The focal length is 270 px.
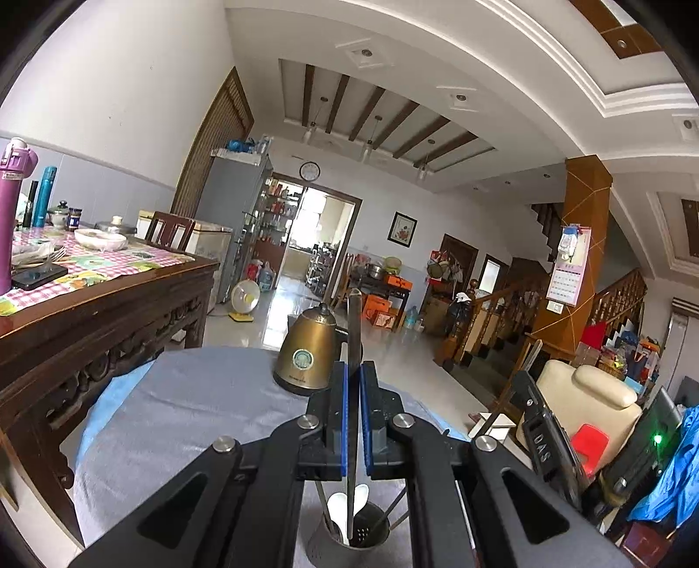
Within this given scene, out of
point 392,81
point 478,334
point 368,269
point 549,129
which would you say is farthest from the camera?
point 368,269

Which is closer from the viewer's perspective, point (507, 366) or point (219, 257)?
point (219, 257)

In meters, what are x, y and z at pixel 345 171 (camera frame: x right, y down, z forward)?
(-0.063, -2.348, 4.536)

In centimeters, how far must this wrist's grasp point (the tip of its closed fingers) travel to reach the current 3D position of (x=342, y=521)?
21.2

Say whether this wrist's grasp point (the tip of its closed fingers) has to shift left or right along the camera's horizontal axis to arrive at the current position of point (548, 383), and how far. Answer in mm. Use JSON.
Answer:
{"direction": "right", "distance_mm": 1448}

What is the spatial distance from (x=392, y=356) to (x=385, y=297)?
1638mm

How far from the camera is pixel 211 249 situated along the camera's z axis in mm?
1956

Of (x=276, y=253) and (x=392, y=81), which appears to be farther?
(x=276, y=253)

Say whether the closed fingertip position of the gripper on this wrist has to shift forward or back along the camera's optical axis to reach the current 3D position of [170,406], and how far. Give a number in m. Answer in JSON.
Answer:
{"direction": "forward", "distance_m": 0.274}

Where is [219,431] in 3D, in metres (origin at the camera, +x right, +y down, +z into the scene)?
(-0.237, 0.240, 0.405)

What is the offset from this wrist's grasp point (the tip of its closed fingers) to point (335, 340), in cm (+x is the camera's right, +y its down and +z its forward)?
(-3.4, 6.6, 54.1)

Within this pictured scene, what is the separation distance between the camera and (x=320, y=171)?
4.456 m

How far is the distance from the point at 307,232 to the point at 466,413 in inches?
159.09

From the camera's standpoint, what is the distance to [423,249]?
509.6 cm

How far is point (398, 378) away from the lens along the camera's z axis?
8.256ft

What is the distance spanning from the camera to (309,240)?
4.927 metres

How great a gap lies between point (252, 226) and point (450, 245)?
12.695ft

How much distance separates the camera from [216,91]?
1814 millimetres

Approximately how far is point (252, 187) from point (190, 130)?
1029 mm

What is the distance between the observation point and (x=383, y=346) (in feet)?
11.159

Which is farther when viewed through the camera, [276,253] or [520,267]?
[520,267]

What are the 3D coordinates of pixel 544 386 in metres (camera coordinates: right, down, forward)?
(1.428, 0.631, 1.512)

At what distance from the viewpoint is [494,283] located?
563.7cm

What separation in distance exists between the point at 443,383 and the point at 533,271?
3.942m

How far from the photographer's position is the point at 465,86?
61.26 inches

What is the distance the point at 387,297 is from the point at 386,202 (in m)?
1.799

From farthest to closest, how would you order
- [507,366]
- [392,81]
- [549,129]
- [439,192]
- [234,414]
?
[439,192] → [507,366] → [392,81] → [549,129] → [234,414]
